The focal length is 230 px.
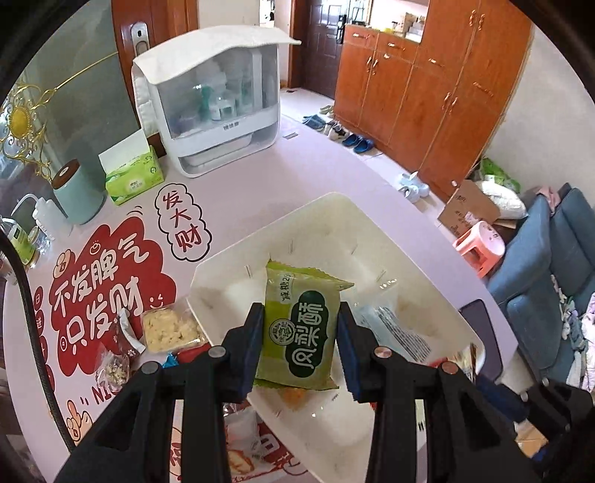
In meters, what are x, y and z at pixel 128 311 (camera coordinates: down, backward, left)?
(0.095, -0.286, 0.269)

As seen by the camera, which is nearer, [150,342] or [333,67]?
[150,342]

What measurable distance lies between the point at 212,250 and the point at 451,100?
5.388 ft

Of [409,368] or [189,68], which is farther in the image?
[189,68]

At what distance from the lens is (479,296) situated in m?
0.328

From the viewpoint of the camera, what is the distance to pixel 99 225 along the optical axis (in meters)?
0.369

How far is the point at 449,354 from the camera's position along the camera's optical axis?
243 mm

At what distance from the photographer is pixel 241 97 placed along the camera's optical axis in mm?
363

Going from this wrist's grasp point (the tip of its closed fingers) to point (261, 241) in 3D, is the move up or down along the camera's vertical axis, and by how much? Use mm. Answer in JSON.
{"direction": "up", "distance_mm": 48}

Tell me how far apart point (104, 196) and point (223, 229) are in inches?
14.63

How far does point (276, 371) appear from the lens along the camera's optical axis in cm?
9.9

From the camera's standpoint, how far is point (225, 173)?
0.450 metres

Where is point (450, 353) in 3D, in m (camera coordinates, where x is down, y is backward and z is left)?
(0.142, -0.241, -0.214)

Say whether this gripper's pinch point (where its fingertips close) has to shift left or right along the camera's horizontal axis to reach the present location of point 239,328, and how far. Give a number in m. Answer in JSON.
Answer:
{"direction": "left", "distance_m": 0.023}

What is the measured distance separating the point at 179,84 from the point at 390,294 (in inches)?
18.41

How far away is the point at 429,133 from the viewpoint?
1284 mm

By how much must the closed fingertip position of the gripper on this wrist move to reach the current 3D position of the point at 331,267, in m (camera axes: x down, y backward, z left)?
(-0.011, -0.213, -0.054)

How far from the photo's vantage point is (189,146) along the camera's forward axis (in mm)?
359

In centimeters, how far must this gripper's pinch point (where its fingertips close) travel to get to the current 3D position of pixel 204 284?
17.9

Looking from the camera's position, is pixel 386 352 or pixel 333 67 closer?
pixel 386 352

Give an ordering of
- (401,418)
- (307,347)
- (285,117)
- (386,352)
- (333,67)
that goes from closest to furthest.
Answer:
(401,418), (386,352), (307,347), (285,117), (333,67)

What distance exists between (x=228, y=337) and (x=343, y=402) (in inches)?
9.42

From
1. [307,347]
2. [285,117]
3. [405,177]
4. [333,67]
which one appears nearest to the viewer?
[307,347]

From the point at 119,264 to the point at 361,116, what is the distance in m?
2.034

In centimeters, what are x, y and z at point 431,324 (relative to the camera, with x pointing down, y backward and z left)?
(10.0, -26.6, -18.9)

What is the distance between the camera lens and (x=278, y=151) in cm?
49.7

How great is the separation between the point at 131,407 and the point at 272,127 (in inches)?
20.84
